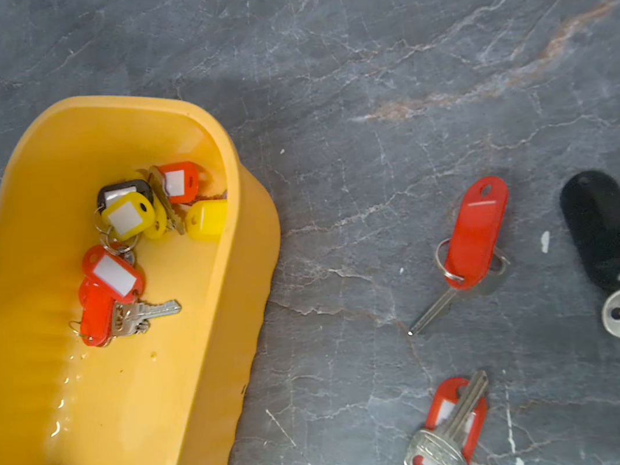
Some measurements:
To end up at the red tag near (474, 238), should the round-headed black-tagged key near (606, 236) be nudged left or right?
Left
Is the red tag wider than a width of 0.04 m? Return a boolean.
False
